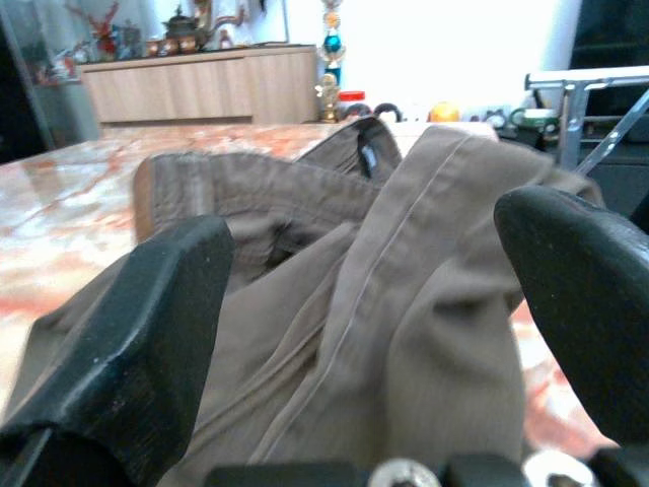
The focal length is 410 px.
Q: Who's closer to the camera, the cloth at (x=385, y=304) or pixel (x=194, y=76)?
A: That would be the cloth at (x=385, y=304).
